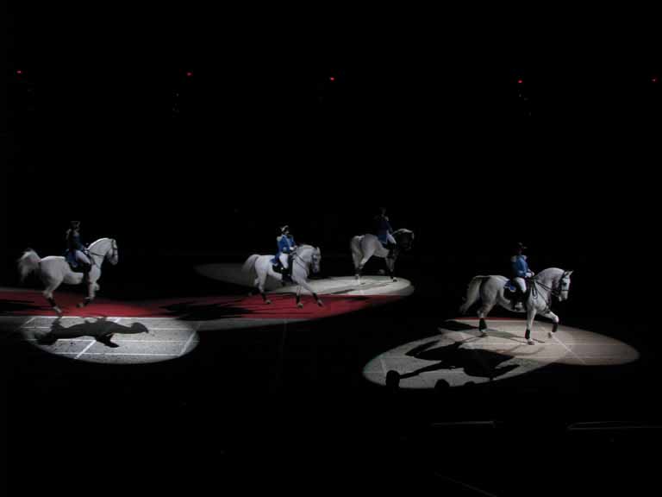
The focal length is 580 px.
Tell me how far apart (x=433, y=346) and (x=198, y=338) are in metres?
4.10

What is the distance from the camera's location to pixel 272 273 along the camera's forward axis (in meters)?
13.0

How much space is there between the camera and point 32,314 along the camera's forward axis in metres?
11.5

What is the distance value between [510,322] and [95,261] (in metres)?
8.64

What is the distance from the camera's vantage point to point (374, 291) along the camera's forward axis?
1467 cm

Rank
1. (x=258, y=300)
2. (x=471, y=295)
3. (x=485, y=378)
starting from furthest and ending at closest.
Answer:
(x=258, y=300)
(x=471, y=295)
(x=485, y=378)

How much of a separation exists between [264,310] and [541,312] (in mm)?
5540

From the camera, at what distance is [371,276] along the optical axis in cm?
1692

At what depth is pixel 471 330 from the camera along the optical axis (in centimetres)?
1124

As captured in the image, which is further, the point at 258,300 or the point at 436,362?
the point at 258,300

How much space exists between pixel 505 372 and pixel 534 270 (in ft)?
30.1

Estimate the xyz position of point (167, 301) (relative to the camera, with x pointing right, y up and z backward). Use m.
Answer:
(-3.65, -1.18, -13.03)

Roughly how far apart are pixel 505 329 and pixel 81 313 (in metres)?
8.43

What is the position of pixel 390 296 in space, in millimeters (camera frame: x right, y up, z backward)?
(1421, -1151, -14047)

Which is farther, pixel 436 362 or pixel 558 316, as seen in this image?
pixel 558 316

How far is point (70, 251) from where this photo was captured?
455 inches

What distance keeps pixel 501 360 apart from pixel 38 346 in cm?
754

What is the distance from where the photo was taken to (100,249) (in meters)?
12.0

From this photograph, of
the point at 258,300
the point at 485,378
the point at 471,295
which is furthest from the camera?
the point at 258,300

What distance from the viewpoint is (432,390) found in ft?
26.3

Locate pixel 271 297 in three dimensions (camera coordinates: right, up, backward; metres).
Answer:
(-1.41, -1.15, -13.75)

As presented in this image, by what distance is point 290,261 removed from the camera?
12.5 metres

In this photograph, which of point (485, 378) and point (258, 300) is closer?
point (485, 378)
